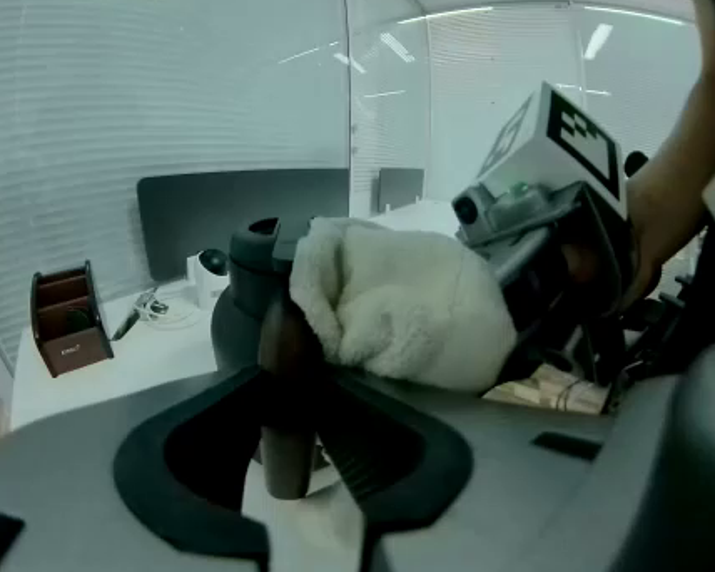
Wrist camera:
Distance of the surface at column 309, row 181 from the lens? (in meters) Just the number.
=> 0.758
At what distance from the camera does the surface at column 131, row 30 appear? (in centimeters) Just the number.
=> 20.9
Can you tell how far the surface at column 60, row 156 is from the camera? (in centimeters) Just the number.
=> 21.4
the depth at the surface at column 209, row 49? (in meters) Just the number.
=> 0.367
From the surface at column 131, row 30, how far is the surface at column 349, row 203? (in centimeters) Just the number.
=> 90.4
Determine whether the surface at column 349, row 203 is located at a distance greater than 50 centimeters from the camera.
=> Yes.
